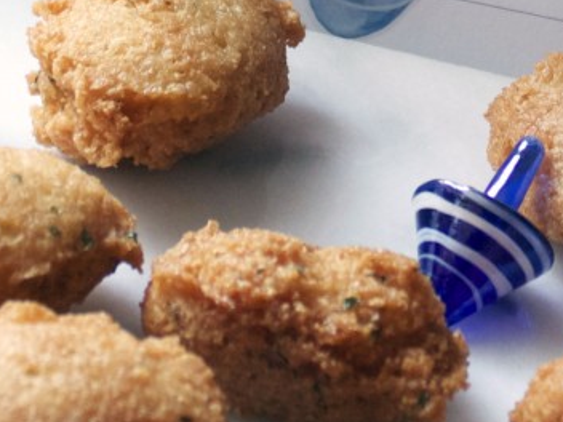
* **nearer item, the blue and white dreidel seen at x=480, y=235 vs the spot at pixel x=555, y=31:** The blue and white dreidel seen at x=480, y=235
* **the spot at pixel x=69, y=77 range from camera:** 0.446 m
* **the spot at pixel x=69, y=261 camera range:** 0.405 m
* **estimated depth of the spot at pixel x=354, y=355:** 0.399 m
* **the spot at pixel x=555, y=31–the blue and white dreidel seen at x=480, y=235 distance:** 0.083 m
